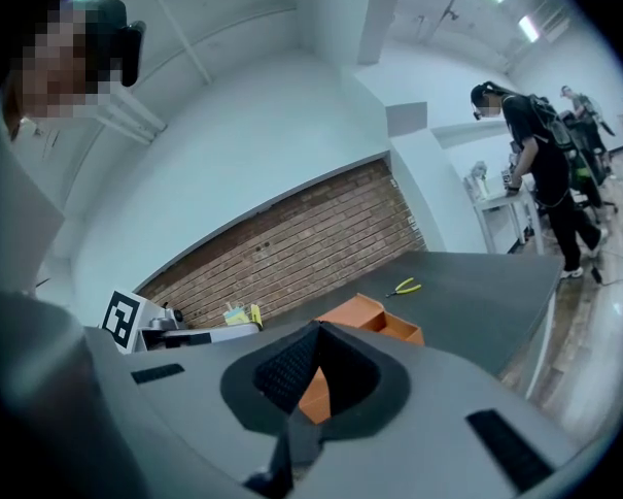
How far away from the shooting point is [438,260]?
525 millimetres

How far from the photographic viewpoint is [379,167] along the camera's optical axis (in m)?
1.035

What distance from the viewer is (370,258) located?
103.5cm

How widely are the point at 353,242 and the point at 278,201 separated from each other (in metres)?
0.582

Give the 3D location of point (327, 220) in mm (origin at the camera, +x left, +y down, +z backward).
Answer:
(-113, -203, -1054)

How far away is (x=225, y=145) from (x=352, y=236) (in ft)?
3.801

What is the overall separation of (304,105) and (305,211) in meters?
0.843

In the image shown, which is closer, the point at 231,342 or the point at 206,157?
the point at 231,342

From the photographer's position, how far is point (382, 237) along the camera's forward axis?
3.384 ft

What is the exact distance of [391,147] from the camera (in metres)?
0.875

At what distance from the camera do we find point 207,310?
3.619 feet

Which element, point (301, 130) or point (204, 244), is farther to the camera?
point (204, 244)

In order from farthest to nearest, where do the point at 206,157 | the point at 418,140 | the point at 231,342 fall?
the point at 206,157, the point at 418,140, the point at 231,342

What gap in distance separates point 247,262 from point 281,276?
0.271 meters

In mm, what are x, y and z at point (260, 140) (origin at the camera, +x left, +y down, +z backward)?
(371, -765, -946)

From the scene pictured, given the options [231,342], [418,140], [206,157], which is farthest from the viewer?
[206,157]

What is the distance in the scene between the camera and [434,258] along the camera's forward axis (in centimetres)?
56.4

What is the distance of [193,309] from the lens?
1.112m

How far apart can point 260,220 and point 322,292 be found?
674 millimetres

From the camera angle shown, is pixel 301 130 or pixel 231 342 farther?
pixel 301 130

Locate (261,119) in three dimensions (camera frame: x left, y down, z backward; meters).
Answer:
(0.391, -0.978, -0.946)

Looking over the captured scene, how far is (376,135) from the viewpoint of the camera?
3.000 feet

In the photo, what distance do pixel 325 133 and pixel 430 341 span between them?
121.8 cm
